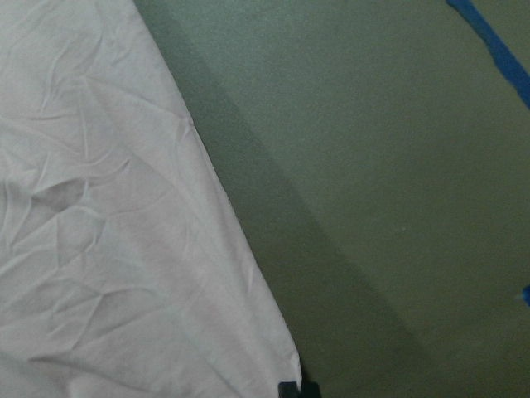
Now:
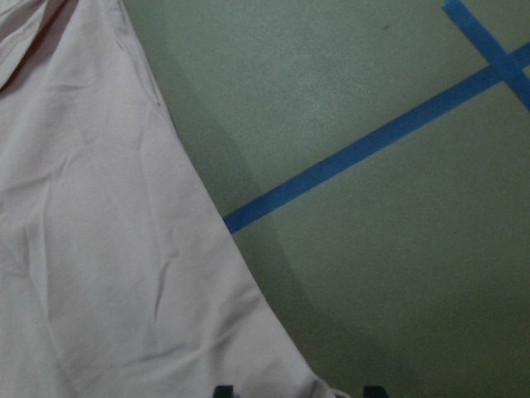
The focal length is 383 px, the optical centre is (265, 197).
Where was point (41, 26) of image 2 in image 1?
out of view
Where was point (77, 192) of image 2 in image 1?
out of view
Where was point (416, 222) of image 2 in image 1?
out of view
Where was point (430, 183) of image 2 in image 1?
out of view
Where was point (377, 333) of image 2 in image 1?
out of view
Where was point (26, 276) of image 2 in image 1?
out of view
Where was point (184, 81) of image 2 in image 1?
out of view
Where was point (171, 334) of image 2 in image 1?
out of view
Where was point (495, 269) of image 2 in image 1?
out of view
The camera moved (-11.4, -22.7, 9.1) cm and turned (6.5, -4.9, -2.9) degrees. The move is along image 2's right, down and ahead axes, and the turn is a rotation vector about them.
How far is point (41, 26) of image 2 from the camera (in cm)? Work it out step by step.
Match in image 1: out of view, so can't triangulate
Depth by eye ≈ 25.0 cm
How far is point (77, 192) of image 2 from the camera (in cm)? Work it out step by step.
Match in image 1: out of view, so can't triangulate
Depth by eye ≈ 21.1 cm
